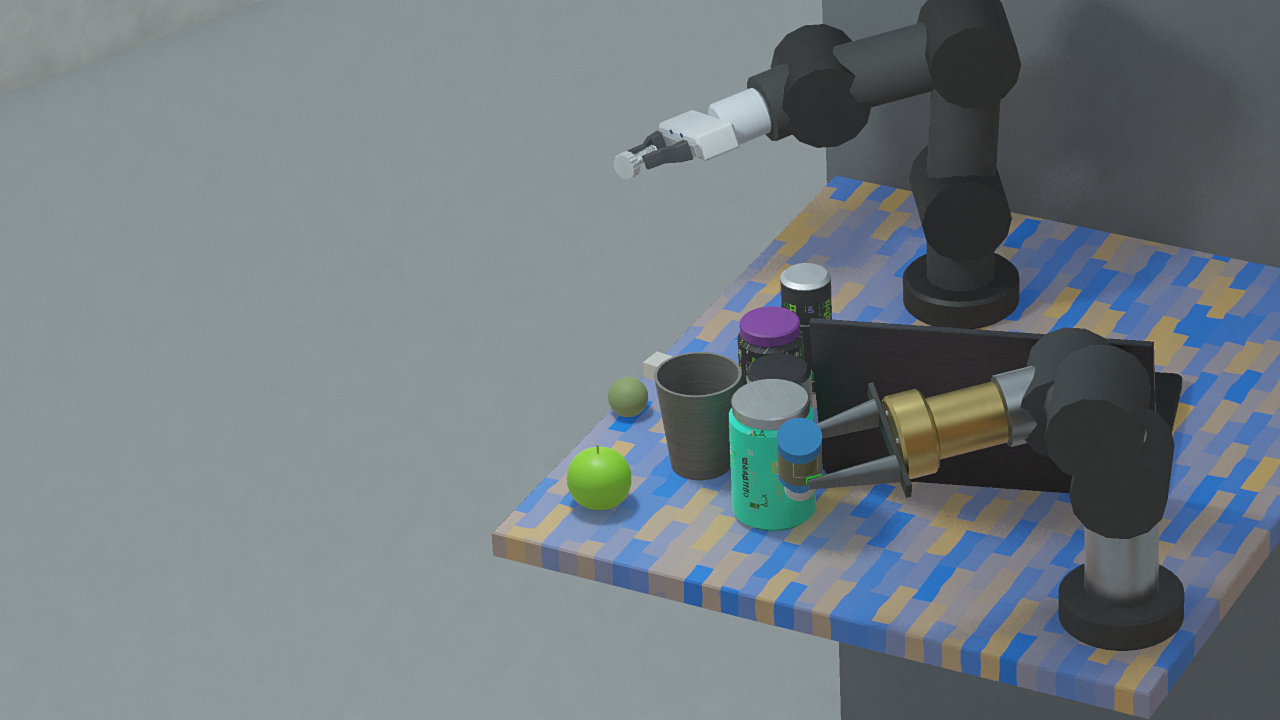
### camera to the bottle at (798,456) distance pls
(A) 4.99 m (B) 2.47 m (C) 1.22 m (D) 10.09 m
(A)

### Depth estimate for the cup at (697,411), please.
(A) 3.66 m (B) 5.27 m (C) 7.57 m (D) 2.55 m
(B)

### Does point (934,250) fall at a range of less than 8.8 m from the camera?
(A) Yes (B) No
(A)

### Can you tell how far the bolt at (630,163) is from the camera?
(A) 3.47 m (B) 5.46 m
(B)

